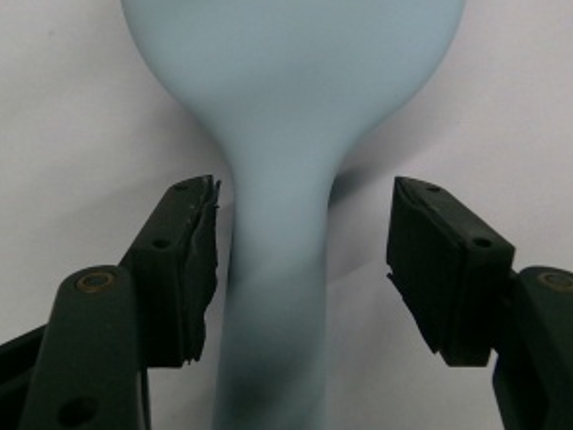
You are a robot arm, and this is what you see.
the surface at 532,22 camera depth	5 inches
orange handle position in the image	orange handle not found
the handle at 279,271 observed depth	3 inches
